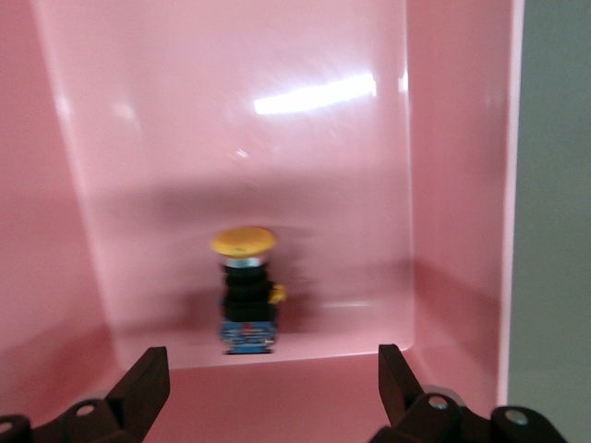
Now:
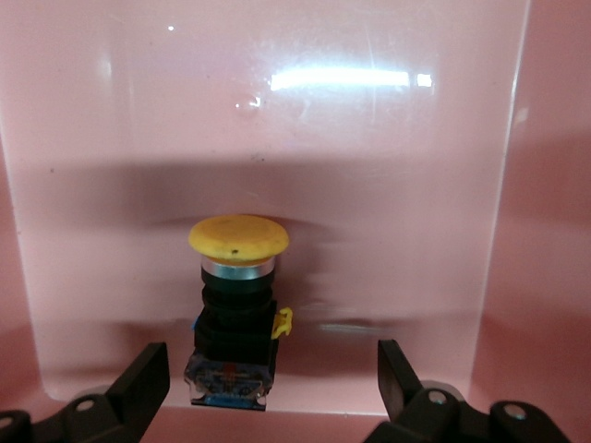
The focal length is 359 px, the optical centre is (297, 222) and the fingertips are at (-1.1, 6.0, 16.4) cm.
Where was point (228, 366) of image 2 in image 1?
[245, 325]
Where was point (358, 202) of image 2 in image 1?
[320, 209]
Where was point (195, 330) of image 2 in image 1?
[219, 305]
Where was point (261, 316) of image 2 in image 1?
[263, 290]
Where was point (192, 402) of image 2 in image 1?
[224, 353]
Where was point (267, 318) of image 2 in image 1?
[267, 290]
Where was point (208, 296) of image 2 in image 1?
[226, 280]
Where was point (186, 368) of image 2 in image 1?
[217, 330]
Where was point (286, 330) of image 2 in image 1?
[282, 298]
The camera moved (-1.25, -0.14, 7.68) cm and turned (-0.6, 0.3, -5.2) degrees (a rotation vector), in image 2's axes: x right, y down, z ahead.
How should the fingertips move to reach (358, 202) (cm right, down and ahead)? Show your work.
Same point in image 1: (320, 209)
Lens distortion: small
With the camera's turn undone = (320, 209) rotated by (0.6, -0.3, 5.2) degrees = (319, 207)
Parallax in x = 319 - 358 = -39 px
Pixels from centre = 319 - 297 = 22 px
Depth = (focal length * move right - pixels from centre * move ahead) / parallax = (359 * (-1.25) - 22 * 7.68) / (-39) = (-448.75 - 168.96) / (-39) = -617.71 / (-39) = 15.8 cm
Right of the camera = (x - centre x) * depth / focal length = (358 - 297) * 15.8 / 359 = 2.7 cm
Down from the camera = (y - centre y) * depth / focal length = (202 - 222) * 15.8 / 359 = -0.9 cm
Offset = (right, down, depth) - fingertips = (2.7, -0.9, 15.8) - (-1.1, 6.0, 16.4) = (3.8, -6.9, -0.6) cm
If I closed now, would that point be between the fingertips? no
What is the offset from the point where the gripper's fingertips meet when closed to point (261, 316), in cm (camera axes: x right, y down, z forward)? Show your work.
Same point in image 1: (263, 290)
Lens distortion: small
With the camera's turn undone = (263, 290) rotated by (0.6, -0.3, 5.2) degrees = (255, 283)
Parallax in y = 283 - 316 = -33 px
Pixels from centre = 283 - 222 = 61 px
Depth = (focal length * move down - pixels from centre * move ahead) / parallax = (359 * (-0.14) - 61 * 7.68) / (-33) = (-50.26 - 468.48) / (-33) = -518.74 / (-33) = 15.7 cm
Right of the camera = (x - centre x) * depth / focal length = (261 - 297) * 15.7 / 359 = -1.6 cm
Down from the camera = (y - centre y) * depth / focal length = (316 - 222) * 15.7 / 359 = 4.1 cm
Offset = (right, down, depth) - fingertips = (-1.6, 4.1, 15.7) - (-1.1, 6.0, 16.4) = (-0.5, -1.9, -0.7) cm
If I closed now, would that point be between the fingertips? no
